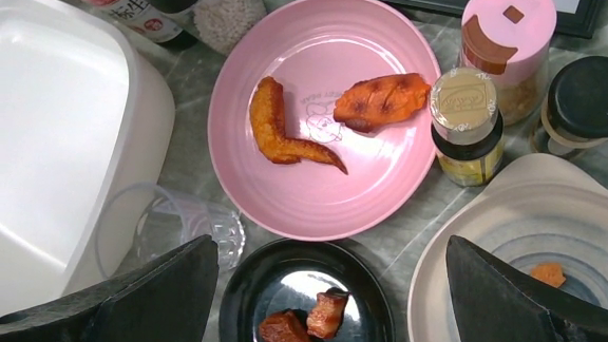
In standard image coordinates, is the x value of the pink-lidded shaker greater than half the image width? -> Yes
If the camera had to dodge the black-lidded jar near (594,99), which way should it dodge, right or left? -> Left
